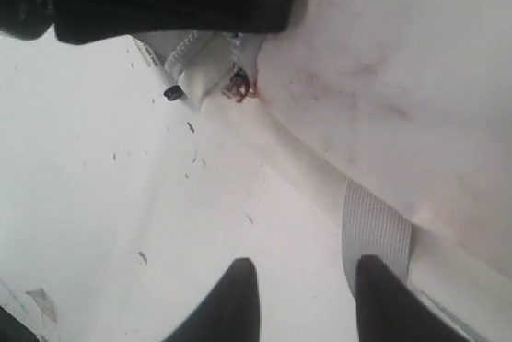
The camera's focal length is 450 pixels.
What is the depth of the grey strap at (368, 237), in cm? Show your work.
True size ≈ 3.6 cm
Opposite edges: (342, 237), (412, 237)
Size in pixels = 412 - 342 = 70 px
Distance = focal length · true size / size in pixels = 450 · 3.6 / 70 = 23.1 cm
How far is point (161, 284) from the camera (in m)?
0.362
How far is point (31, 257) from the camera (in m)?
0.423
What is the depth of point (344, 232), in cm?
24.3
